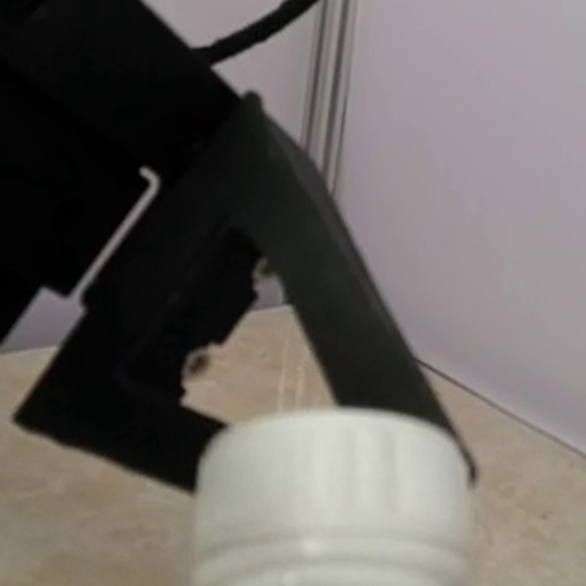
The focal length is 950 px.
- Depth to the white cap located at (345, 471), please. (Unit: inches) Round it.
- approx. 4 in
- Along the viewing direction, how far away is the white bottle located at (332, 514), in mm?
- approx. 86 mm
